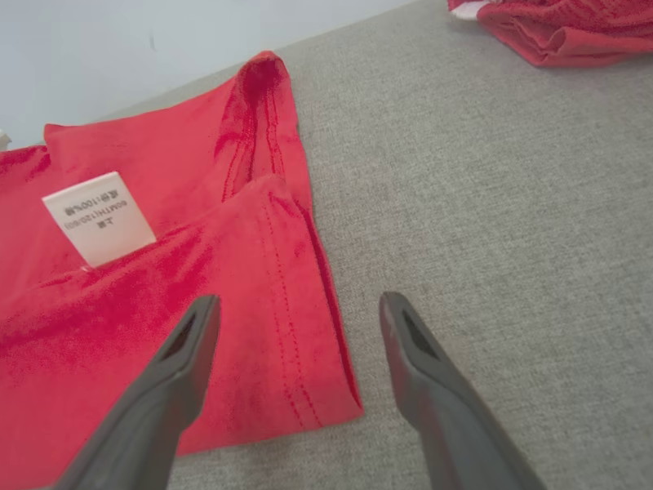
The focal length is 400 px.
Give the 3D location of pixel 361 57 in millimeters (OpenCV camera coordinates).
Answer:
(22, -120, 275)

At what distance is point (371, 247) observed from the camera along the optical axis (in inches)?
6.29

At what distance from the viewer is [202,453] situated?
0.402ft

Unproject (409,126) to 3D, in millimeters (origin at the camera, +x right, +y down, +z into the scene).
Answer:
(40, -57, 205)

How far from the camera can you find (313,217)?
17.5 centimetres

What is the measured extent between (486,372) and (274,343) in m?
0.069

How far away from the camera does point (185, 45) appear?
48.8 centimetres

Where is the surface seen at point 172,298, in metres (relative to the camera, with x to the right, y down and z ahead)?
(-0.063, 0.021, 0.160)

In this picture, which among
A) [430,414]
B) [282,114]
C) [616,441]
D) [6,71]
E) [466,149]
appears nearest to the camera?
[430,414]

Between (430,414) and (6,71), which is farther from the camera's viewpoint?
(6,71)

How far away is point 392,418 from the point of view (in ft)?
0.381

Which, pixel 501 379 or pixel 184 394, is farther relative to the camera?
pixel 501 379

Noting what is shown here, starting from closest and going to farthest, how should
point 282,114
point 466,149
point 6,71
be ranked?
1. point 466,149
2. point 282,114
3. point 6,71

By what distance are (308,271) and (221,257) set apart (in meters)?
0.039

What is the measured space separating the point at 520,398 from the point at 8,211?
1.029ft

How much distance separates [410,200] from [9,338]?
0.605ft

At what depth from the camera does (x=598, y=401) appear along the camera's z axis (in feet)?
0.354

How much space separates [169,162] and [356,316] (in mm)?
167

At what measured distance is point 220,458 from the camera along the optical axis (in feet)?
0.393

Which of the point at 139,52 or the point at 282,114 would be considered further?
the point at 139,52

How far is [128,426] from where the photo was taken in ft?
0.213

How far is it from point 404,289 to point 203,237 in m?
0.085

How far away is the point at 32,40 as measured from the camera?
1.510 feet
